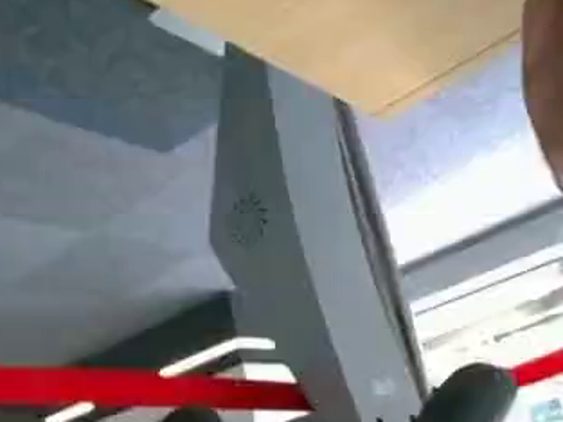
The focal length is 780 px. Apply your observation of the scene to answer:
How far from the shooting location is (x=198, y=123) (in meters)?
1.953

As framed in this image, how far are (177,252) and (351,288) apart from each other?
1575 millimetres

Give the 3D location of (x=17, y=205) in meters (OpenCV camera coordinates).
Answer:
(-0.734, -0.012, 2.194)

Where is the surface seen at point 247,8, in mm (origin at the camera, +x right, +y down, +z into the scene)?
(-19, -116, 460)

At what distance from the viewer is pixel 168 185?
7.370 feet

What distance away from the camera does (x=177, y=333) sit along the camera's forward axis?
11.759ft

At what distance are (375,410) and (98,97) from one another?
97.6cm

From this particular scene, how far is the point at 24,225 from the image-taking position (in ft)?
7.609

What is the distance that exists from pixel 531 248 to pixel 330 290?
2174 millimetres

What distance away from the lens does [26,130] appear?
6.004 ft

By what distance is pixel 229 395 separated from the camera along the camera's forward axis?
1100 millimetres

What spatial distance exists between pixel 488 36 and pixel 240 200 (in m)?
0.811

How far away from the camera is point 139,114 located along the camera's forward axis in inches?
72.96

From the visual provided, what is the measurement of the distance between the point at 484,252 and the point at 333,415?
7.662 ft

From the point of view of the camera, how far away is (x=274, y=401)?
1.157 meters

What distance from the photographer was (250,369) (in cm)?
338.5

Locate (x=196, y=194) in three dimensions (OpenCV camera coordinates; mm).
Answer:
(-251, -45, 2354)
